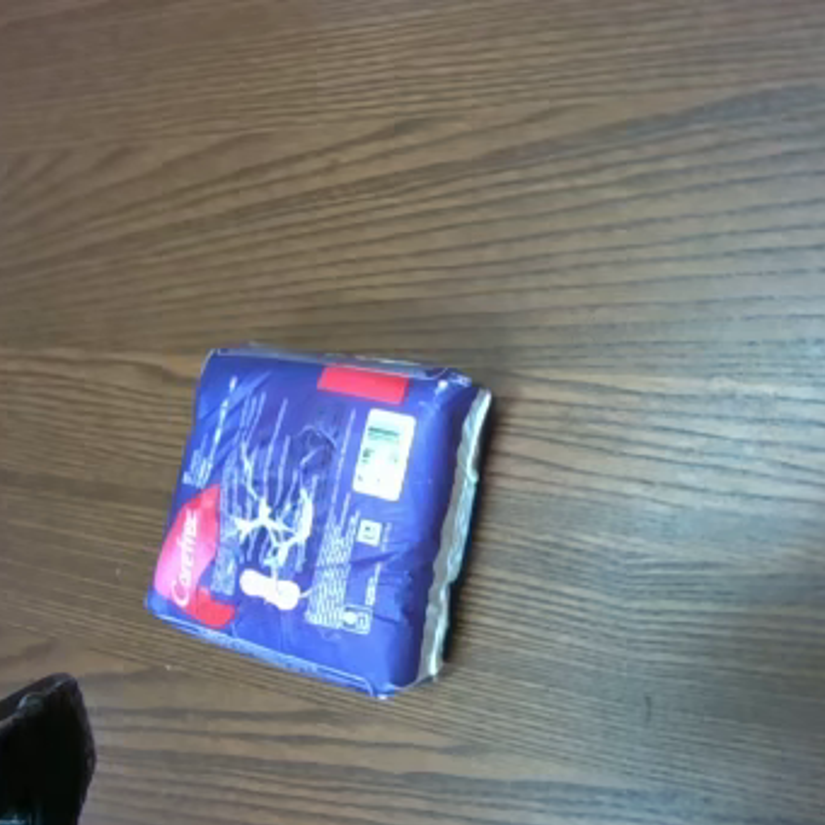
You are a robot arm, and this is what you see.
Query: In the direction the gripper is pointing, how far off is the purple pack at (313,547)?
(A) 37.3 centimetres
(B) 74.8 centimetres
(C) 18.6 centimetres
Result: C
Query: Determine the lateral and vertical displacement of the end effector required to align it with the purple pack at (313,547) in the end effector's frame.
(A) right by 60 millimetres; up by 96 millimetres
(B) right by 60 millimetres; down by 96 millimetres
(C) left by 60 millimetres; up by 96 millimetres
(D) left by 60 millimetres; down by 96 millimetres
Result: D
